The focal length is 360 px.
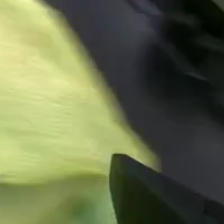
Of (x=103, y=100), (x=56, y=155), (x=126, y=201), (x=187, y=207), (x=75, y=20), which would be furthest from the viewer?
(x=75, y=20)

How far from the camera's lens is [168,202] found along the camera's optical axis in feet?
0.26

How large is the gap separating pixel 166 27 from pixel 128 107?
57 mm

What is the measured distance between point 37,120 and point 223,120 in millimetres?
102

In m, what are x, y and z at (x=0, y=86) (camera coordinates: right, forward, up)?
(-0.048, 0.151, 0.011)

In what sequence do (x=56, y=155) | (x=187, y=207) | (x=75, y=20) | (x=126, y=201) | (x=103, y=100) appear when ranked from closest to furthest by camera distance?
(x=187, y=207), (x=126, y=201), (x=56, y=155), (x=103, y=100), (x=75, y=20)

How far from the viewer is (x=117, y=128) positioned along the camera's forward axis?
0.17 m

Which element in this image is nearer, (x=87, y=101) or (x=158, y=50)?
(x=87, y=101)

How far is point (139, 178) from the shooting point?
91 mm

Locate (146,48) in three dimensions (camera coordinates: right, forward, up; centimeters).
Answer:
(1.8, 21.7, 3.6)

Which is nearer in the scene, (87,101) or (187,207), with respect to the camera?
(187,207)

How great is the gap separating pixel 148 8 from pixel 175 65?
45mm

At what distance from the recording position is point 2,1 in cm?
19.4

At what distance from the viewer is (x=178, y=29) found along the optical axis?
0.21 m

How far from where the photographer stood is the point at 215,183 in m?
0.18

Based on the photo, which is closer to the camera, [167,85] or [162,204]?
[162,204]

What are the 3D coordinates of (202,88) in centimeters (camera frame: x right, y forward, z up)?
(4.7, 21.1, 1.3)

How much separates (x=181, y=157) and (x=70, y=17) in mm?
102

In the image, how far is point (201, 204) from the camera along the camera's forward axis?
7.9cm

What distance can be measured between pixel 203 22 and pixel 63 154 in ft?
0.36

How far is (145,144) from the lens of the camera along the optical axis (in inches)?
7.13

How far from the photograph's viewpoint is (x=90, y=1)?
0.747 feet
